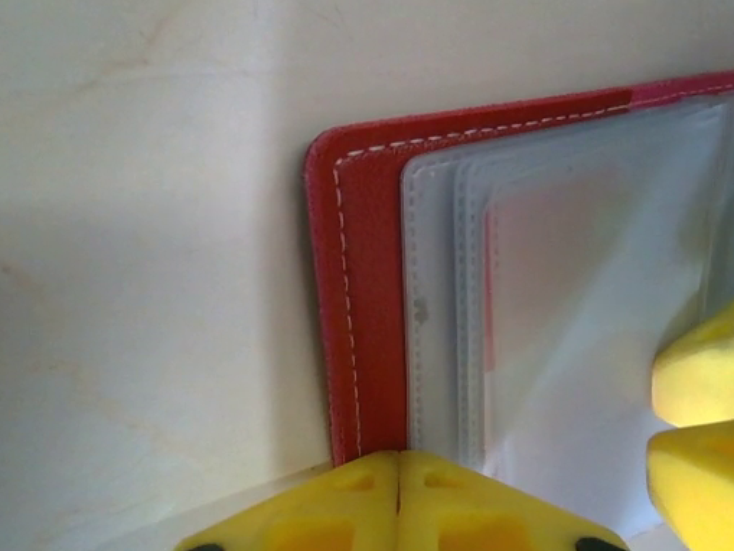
The card holder seen at [358, 300] and point [429, 538] are 1.2 inches apart.
Between the card holder seen at [358, 300] and point [730, 62], the one closer to the camera is the card holder seen at [358, 300].
Looking through the camera, point [571, 279] is about 3.8 inches away.
The estimated depth of point [566, 222] from the camera is 3.7 inches.
Point [375, 68] and point [571, 279] are 2.0 inches apart.
The distance from point [730, 62] to point [573, 182] is 2.1 inches.
From the camera's viewpoint, the closer of point [429, 538] and point [573, 182] is point [429, 538].
Point [566, 222] and point [470, 333] sit about 1.0 inches from each other.
